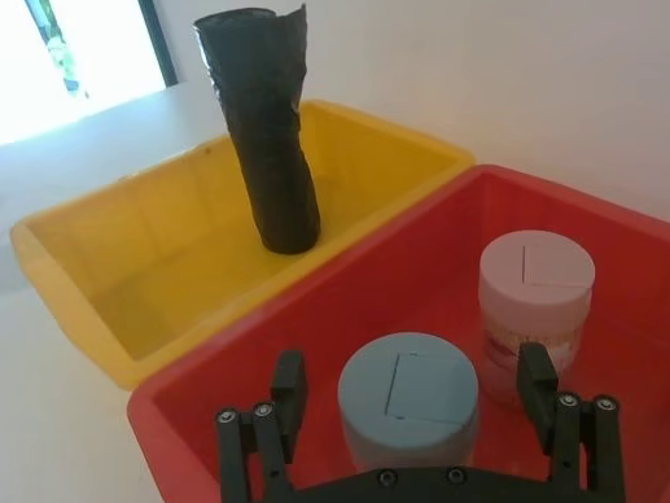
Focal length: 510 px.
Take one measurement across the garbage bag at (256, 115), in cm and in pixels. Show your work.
Real size ≈ 15.8 cm
Endpoints: (249, 8), (265, 245)
Size in pixels = √((265 − 249)² + (245 − 8)²) = 238 px
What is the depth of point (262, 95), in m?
0.297
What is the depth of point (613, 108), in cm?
31.9
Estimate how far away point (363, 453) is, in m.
0.173
